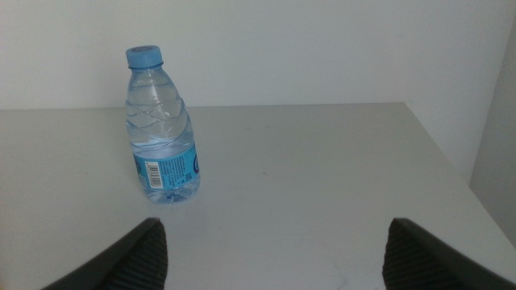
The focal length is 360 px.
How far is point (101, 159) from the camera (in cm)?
50.7
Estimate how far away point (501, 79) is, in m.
0.588
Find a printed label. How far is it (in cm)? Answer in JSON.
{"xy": [167, 173], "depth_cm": 38.5}
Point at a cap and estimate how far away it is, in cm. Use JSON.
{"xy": [143, 55], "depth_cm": 33.4}
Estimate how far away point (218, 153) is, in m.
0.506
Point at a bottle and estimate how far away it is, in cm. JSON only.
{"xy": [158, 123], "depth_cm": 36.1}
